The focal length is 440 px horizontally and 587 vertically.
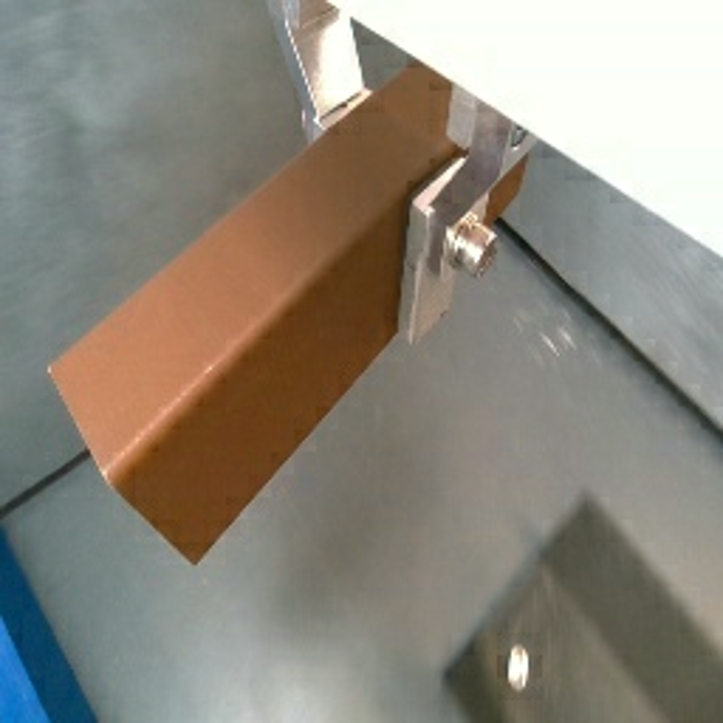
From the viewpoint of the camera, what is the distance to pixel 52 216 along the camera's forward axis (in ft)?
0.865

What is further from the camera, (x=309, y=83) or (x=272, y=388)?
(x=309, y=83)

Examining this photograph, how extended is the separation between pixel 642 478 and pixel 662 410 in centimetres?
4.9

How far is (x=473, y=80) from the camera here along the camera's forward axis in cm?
8.3

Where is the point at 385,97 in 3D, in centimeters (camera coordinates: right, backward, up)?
(1.0, -13.4, 6.1)

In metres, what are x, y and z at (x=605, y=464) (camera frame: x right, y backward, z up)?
(0.167, -0.291, -0.050)

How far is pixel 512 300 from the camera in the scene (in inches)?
13.90

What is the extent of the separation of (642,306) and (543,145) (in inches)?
4.96

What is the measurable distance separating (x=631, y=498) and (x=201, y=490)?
278 mm

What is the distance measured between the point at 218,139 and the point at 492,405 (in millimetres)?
234

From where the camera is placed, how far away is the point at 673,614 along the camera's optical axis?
227 mm

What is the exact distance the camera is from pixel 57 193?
26.4cm

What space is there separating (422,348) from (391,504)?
96mm

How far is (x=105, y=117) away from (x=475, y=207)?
0.828ft

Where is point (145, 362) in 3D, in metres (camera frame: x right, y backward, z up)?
(-0.046, -0.097, 0.000)

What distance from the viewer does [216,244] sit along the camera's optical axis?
112 millimetres

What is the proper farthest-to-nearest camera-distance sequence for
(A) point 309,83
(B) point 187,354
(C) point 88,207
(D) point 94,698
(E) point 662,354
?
(E) point 662,354, (C) point 88,207, (D) point 94,698, (A) point 309,83, (B) point 187,354

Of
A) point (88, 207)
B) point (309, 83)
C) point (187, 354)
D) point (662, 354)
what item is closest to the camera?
point (187, 354)

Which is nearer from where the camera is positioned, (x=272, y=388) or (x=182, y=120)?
(x=272, y=388)

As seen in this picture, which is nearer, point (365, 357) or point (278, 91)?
point (365, 357)

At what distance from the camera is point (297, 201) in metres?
0.117

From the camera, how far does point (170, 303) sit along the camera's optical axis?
0.104m

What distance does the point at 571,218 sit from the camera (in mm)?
350
